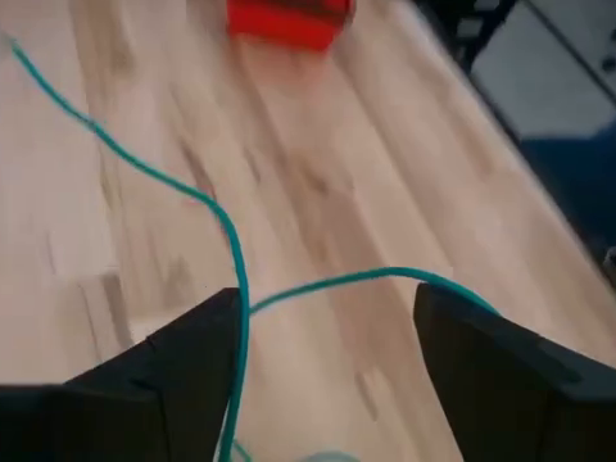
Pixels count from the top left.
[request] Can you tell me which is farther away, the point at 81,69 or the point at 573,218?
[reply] The point at 573,218
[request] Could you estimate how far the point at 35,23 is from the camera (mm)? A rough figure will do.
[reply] 312 mm
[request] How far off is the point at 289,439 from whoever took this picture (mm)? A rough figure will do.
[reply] 222 mm
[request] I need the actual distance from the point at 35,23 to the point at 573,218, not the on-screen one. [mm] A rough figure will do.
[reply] 487 mm
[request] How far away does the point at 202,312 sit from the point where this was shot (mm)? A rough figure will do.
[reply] 86 mm
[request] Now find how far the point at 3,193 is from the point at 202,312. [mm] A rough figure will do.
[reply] 226 mm
